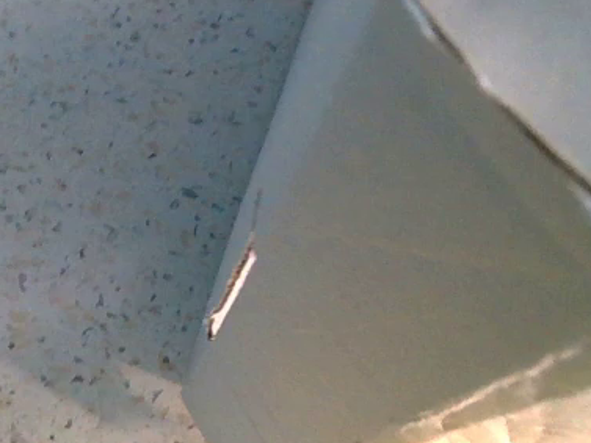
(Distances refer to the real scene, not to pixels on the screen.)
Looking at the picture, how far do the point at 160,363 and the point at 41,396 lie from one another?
0.101ft

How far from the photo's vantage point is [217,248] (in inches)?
6.95

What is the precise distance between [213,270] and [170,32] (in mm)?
85

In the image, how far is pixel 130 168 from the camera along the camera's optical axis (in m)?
0.177

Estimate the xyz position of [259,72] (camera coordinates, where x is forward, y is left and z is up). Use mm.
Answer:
(212, 13, 50)

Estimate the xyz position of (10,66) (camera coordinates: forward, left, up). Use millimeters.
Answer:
(177, 85, 46)

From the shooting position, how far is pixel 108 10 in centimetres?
19.9

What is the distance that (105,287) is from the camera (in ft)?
0.522

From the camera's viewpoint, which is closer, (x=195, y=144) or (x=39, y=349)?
(x=39, y=349)

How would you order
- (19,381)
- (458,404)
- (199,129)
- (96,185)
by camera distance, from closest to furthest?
(458,404), (19,381), (96,185), (199,129)

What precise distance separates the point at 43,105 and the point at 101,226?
4.2 centimetres

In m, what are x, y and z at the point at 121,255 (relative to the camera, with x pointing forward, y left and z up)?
(0.165, 0.048, -0.009)

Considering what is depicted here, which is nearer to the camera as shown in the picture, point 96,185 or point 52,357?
point 52,357

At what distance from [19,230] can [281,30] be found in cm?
11.9

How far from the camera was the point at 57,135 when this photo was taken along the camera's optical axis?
0.173m

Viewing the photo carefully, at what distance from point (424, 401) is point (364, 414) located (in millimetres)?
13

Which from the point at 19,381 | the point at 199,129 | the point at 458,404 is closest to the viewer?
the point at 458,404

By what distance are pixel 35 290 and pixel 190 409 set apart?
0.166 ft

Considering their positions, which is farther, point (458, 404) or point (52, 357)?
point (52, 357)

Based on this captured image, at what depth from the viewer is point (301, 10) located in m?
0.233

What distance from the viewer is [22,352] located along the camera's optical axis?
14.3 cm

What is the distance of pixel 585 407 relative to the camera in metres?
0.062

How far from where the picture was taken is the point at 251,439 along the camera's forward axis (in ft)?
0.399
